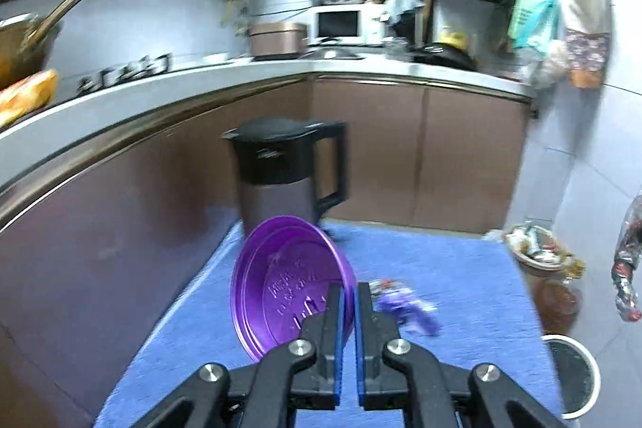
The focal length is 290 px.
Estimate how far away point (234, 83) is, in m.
0.501
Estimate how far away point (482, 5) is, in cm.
114.0
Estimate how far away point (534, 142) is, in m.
0.937
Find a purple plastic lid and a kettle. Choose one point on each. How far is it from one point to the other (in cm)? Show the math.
Purple plastic lid: pixel (287, 264), depth ~ 16.0 cm
Kettle: pixel (274, 150), depth ~ 39.7 cm
Gap in the image plane ~ 14.2 cm
Depth gap = 39.7 - 16.0 = 23.7 cm
Straight-line distance = sqrt(gap in the image plane**2 + depth gap**2) = sqrt(14.2**2 + 23.7**2) = 27.6 cm
